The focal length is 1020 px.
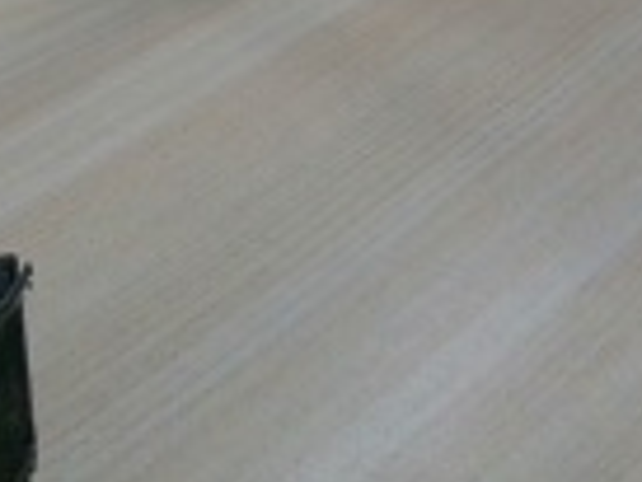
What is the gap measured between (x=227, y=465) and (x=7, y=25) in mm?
116

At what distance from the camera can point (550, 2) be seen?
8.70 inches

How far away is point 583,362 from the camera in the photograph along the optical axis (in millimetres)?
164

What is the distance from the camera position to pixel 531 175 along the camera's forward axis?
18.9 centimetres

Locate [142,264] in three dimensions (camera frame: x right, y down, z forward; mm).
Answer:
(-31, 4, 176)

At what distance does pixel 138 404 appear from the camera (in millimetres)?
158

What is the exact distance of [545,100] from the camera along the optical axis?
202 mm

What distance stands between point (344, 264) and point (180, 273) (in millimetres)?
28

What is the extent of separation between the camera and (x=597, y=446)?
15.5cm

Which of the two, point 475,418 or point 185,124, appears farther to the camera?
point 185,124

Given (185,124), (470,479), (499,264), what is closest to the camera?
(470,479)

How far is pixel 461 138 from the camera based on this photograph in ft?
0.641

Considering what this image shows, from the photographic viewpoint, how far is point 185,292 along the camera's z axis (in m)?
0.172

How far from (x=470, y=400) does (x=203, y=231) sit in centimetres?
5.6

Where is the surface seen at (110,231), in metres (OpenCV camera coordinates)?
(-0.037, -0.002, 0.181)

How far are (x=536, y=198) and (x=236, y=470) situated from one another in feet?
0.246

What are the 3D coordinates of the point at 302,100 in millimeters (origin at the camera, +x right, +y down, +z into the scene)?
(-4, -28, 201)

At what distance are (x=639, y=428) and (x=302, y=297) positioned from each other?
58 millimetres

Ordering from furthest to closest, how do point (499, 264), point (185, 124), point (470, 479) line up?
point (185, 124) > point (499, 264) > point (470, 479)

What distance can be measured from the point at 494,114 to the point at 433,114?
0.039 feet

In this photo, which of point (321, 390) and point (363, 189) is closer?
point (321, 390)

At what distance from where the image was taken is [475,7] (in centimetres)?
22.0
